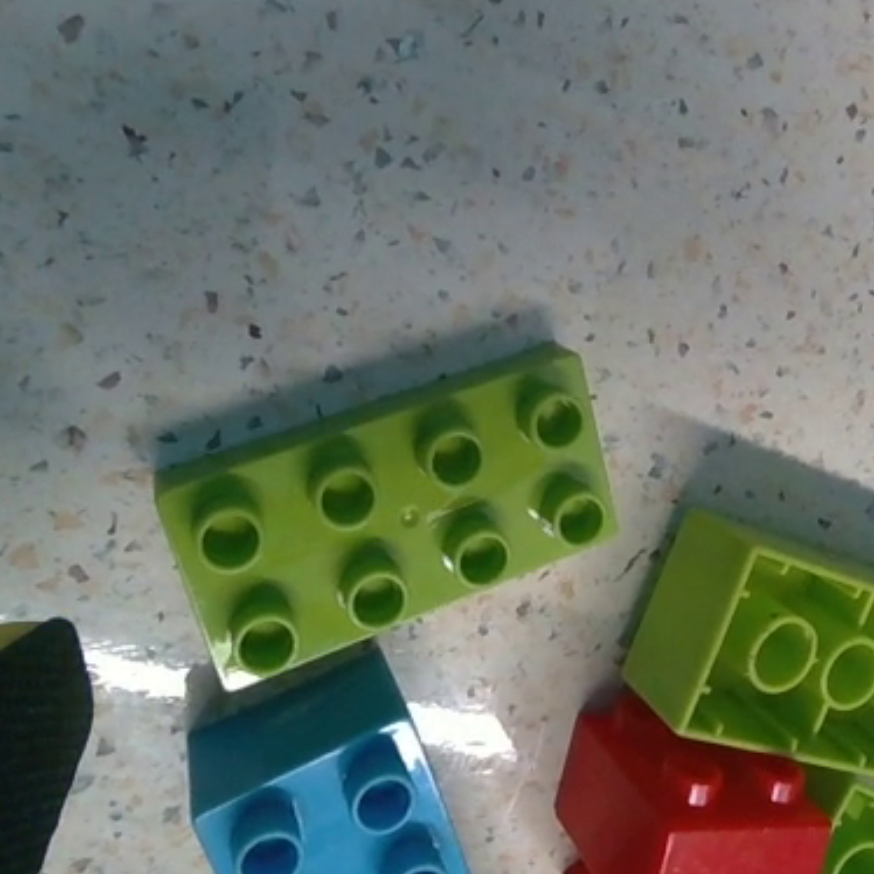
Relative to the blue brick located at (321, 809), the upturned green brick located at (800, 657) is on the right in the image.
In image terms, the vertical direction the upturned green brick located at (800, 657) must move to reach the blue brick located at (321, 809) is down.
